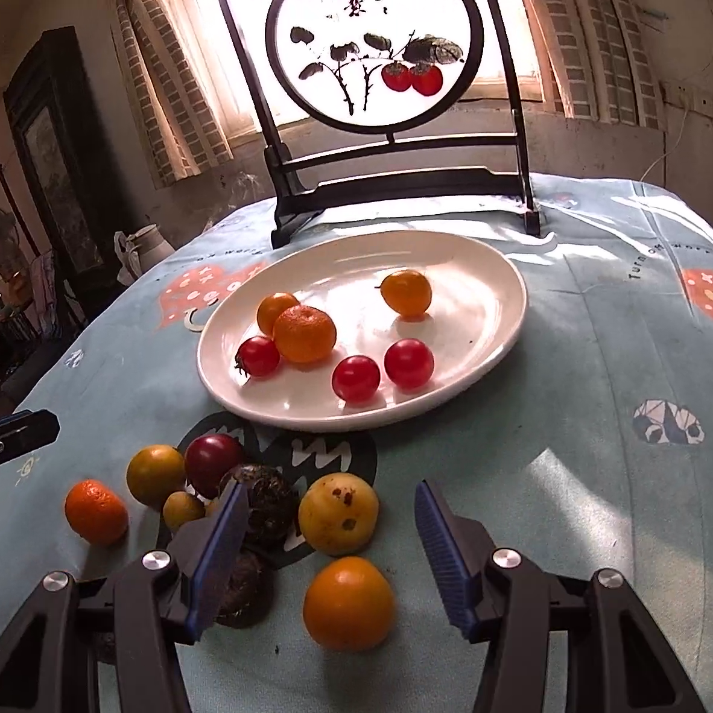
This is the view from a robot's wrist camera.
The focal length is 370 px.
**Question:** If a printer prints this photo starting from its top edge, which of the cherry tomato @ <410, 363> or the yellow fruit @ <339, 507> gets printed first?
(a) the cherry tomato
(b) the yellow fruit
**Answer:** a

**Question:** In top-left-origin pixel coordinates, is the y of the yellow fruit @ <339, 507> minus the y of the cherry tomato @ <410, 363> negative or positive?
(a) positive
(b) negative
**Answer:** a

